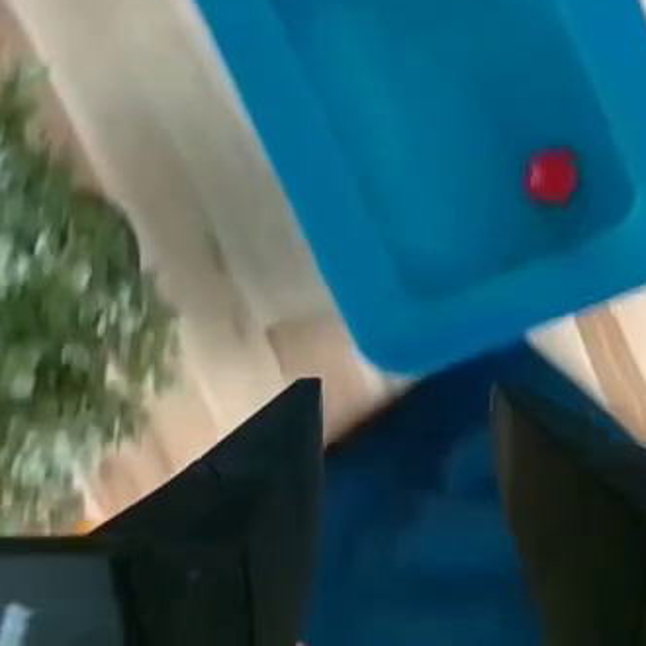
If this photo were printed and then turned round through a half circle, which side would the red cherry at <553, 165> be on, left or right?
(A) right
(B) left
(B) left
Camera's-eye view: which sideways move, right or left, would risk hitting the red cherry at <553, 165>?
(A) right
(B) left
(A) right
